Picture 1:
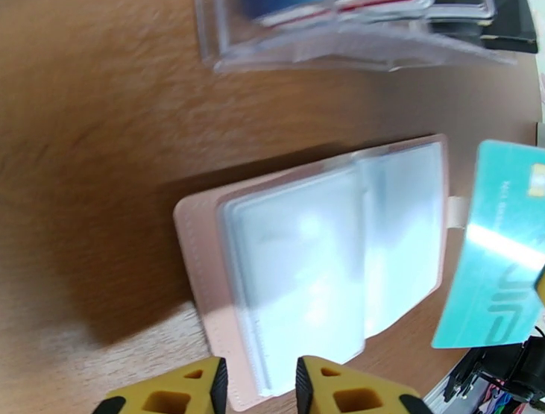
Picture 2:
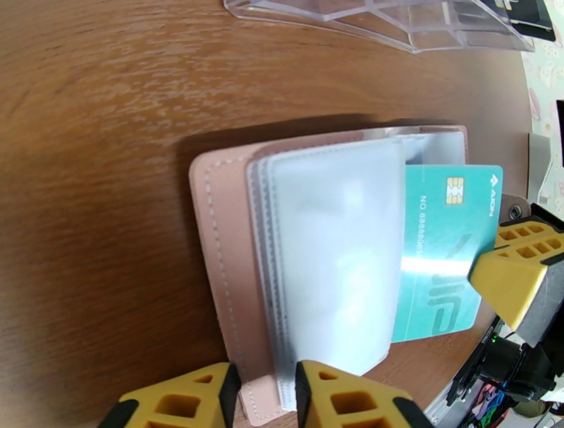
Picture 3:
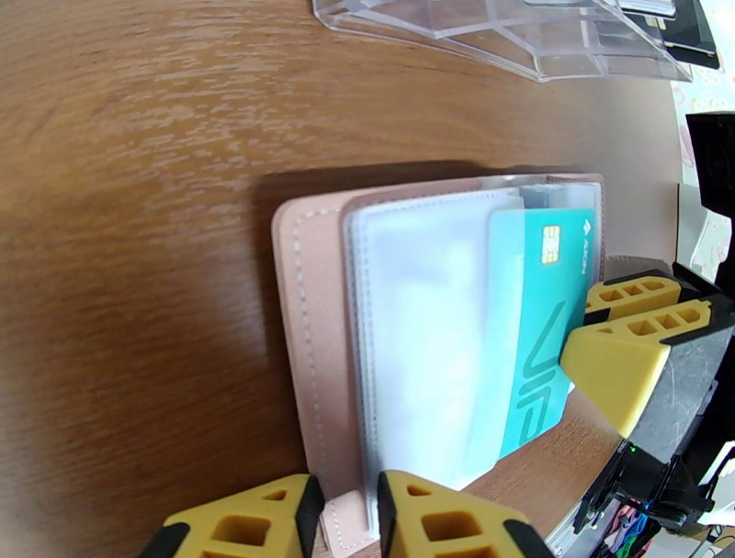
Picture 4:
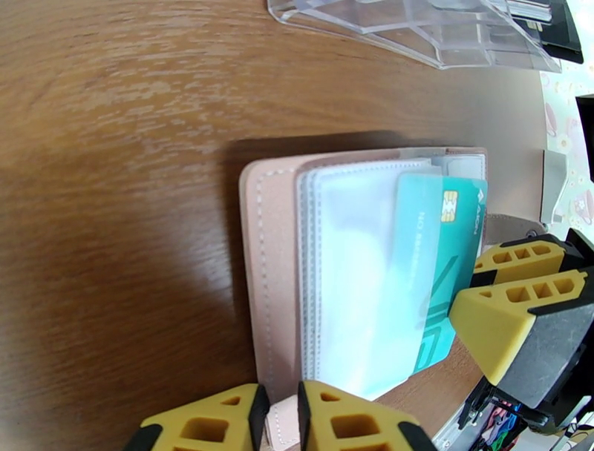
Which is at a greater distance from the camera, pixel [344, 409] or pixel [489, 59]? Pixel [489, 59].
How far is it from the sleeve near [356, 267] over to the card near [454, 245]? Around 1.9 inches.
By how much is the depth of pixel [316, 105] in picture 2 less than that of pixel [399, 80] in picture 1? 2.1 inches.
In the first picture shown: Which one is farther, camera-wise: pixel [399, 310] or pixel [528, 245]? Pixel [399, 310].
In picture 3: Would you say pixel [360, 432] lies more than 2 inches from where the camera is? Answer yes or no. Yes.
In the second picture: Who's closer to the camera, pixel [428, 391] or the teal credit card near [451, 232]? The teal credit card near [451, 232].
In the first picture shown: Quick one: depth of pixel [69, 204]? Around 3.2 inches.
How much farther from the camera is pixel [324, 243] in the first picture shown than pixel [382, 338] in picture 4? 1.0 inches.
